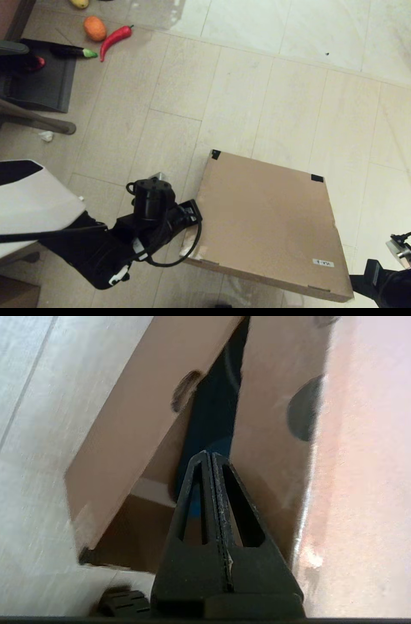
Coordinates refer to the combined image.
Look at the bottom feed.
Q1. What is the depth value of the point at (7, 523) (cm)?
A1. about 29.9 centimeters

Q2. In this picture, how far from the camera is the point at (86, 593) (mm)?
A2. about 397 millimeters

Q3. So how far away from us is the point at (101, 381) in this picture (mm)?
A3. about 262 millimeters

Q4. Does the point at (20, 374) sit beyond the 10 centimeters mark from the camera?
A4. yep

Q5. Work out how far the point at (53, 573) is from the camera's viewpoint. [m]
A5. about 0.361 meters

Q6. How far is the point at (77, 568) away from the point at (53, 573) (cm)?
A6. about 3.1 centimeters

